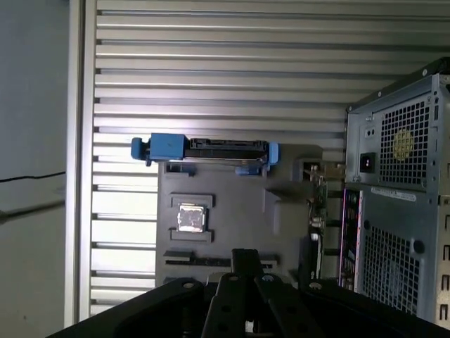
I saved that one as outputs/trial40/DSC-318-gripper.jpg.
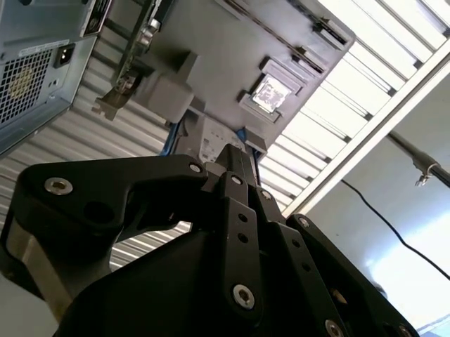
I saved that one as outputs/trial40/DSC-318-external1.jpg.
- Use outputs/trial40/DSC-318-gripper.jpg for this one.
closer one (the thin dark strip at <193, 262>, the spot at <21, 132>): the thin dark strip at <193, 262>
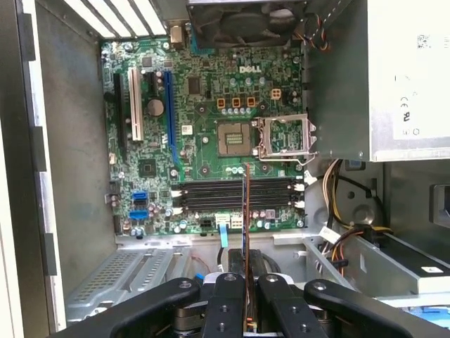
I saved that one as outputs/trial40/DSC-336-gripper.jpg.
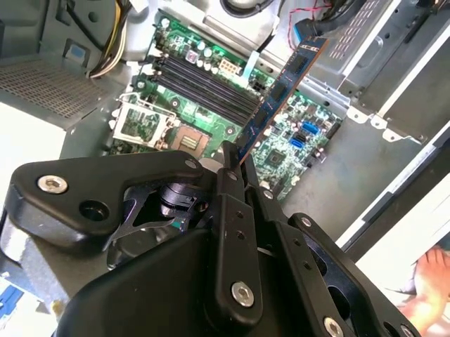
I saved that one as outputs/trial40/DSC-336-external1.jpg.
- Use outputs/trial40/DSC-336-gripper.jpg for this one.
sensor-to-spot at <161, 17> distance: 0.289 m
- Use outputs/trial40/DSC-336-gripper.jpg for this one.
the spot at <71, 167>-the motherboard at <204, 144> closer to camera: the spot at <71, 167>
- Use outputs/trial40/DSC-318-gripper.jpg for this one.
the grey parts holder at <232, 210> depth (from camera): 0.367 m
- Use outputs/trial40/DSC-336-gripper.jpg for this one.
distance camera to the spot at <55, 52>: 0.253 m
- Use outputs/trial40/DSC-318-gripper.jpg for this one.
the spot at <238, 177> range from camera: 0.367 m
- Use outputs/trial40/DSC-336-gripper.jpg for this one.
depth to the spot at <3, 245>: 0.192 m
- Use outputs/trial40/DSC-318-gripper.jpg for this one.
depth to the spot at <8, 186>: 1.182 m
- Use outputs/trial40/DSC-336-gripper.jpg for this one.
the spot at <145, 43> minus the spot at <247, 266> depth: 0.194 m
